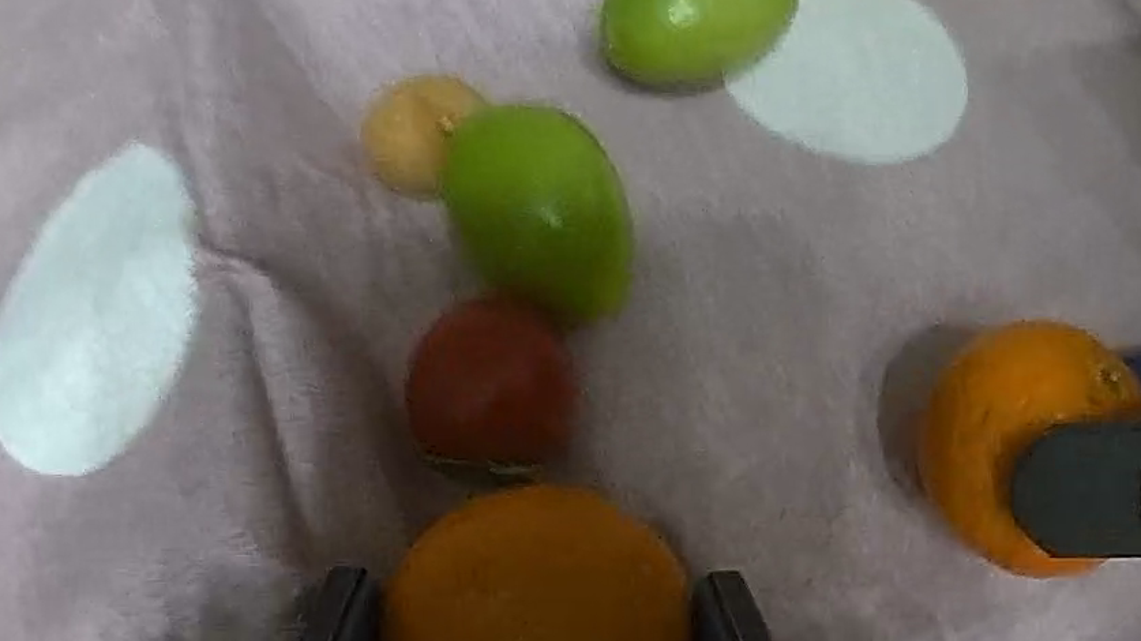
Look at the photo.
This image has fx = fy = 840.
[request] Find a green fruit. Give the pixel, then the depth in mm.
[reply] <541, 209>, 145 millimeters
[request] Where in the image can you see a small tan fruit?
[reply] <405, 134>
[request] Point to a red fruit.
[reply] <490, 386>
